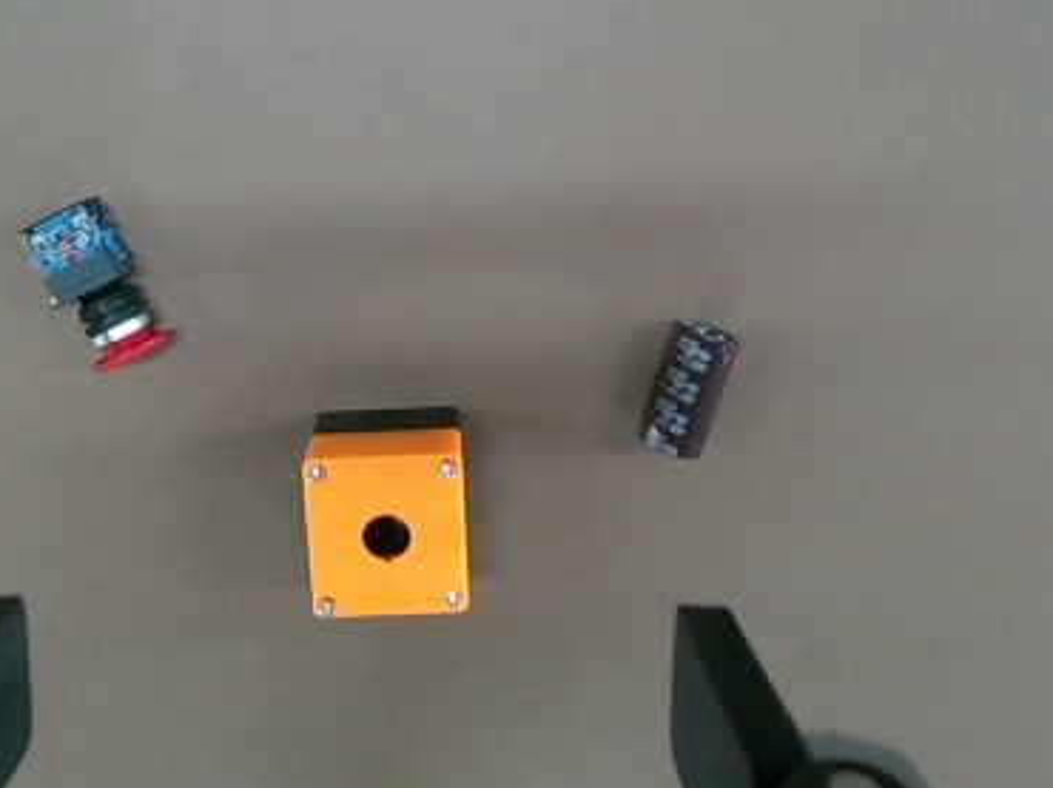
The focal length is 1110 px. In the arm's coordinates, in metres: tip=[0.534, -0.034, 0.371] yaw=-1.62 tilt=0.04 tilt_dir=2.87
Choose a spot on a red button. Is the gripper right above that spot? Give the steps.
Red button: at (101, 294)
Going straight down, the gripper lands at: (411, 232)
Gap right in the picture: about -0.147 m
Gap up in the picture: about -0.025 m
Picture right, in the arm's axes = (cos(yaw), sin(yaw)) = (cos(-1.62), sin(-1.62)) = (-0.049, -0.999)
Picture up, in the arm's axes = (-sin(yaw), cos(yaw)) = (0.999, -0.049)
Move = gap right * picture right + gap up * picture up = -0.147 * (-0.049, -0.999) + (-0.025) * (0.999, -0.049) = (-0.018, 0.148) m
New position = tip + move = (0.534, -0.034) + (-0.018, 0.148) = (0.516, 0.114) m
Length of the move = sqrt((-0.018)^2 + 0.148^2) = 0.149 m
Lined up (within 0.02 m)? 0.149 >= 0.02, so no
